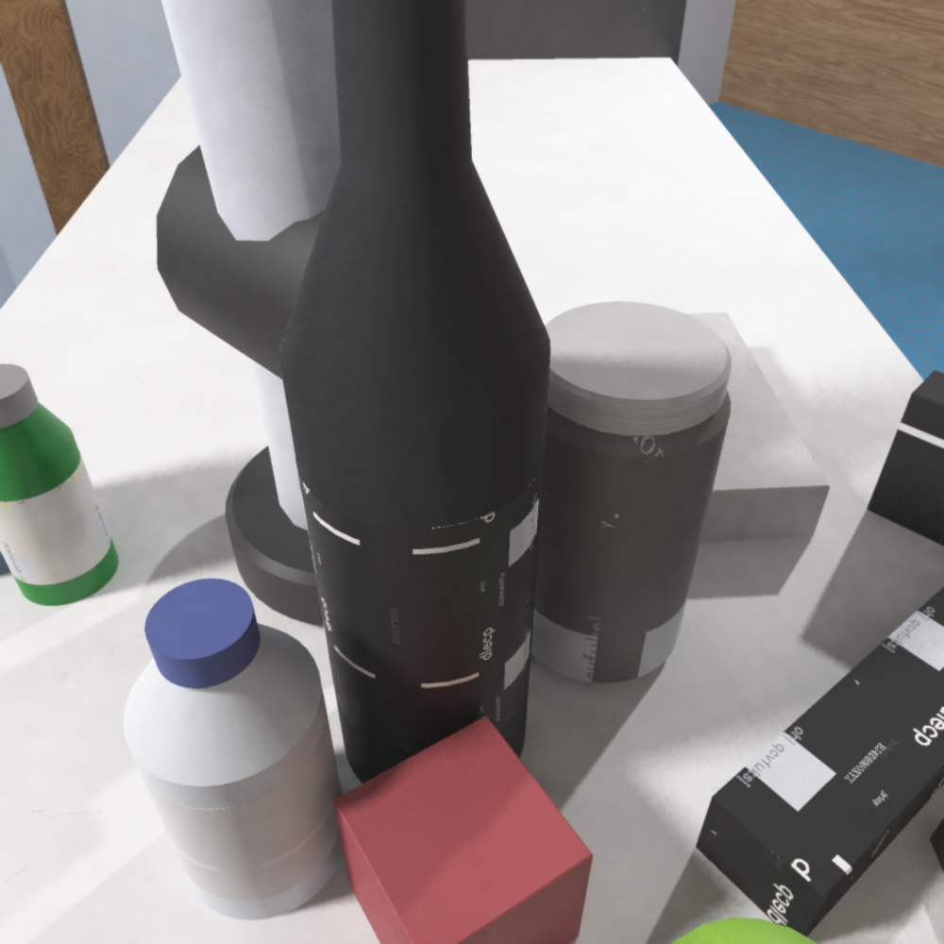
- The bottle at pixel [236, 751] nearer to the lens than the jar at pixel [624, 484]? Return a boolean.
= true
- The jar at pixel [624, 484] and the bottle at pixel [236, 751]: distance (centimetres)? Number only.
= 15.2
- I need to know which is nearer the camera, the cube at pixel [463, 849] or the surface at [359, 363].
= surface at [359, 363]
